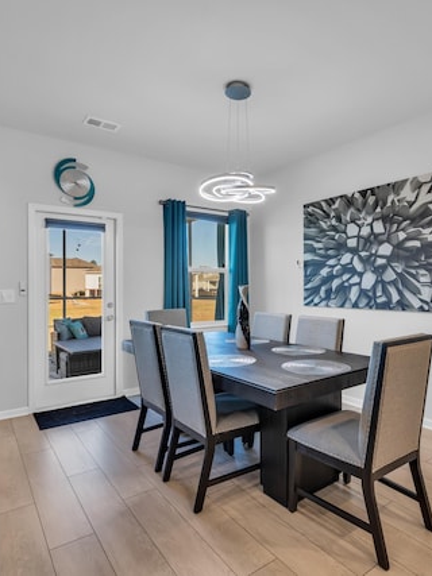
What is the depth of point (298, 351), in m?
2.73
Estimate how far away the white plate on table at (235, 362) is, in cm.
239.8
